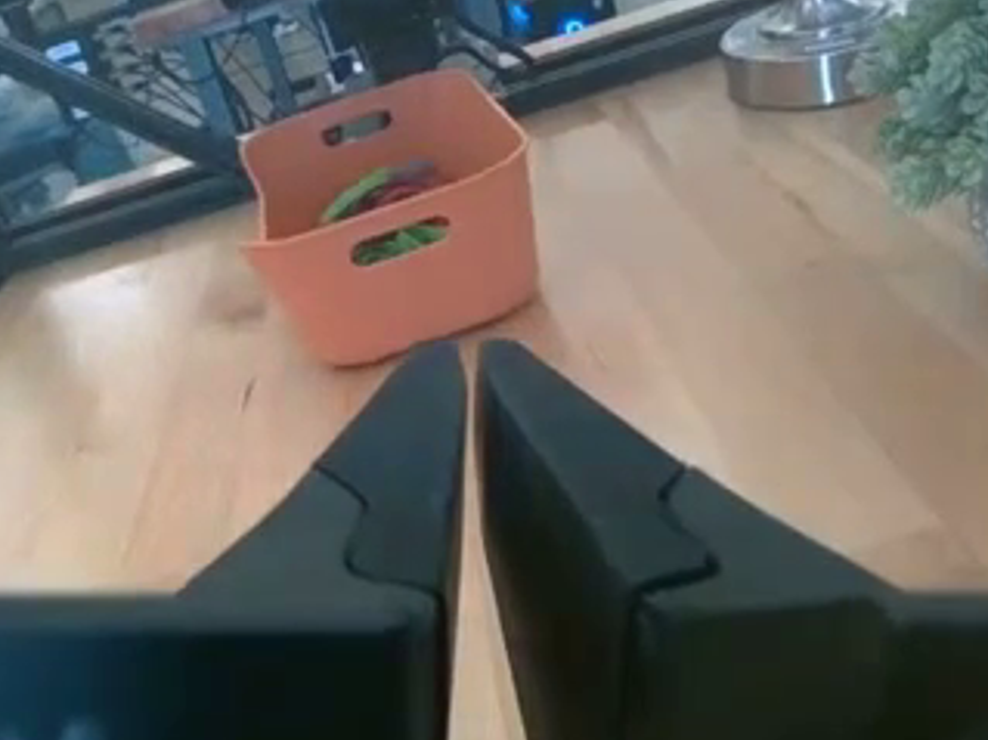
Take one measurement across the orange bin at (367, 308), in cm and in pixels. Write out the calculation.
Physical size ≈ 12.7 cm
Edges: (256, 266), (525, 171)
Size in pixels = √((525 − 256)² + (266 − 171)²) = 285 px
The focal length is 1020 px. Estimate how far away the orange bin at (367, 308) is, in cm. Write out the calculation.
Depth = focal length × physical size ÷ size in pixels = 1020 × 12.7 ÷ 285 = 45.5 cm
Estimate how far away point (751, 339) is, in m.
0.413
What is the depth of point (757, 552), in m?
0.062
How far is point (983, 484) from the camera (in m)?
0.308
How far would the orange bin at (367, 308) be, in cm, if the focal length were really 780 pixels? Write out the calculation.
Depth = focal length × physical size ÷ size in pixels = 780 × 12.7 ÷ 285 = 34.8 cm
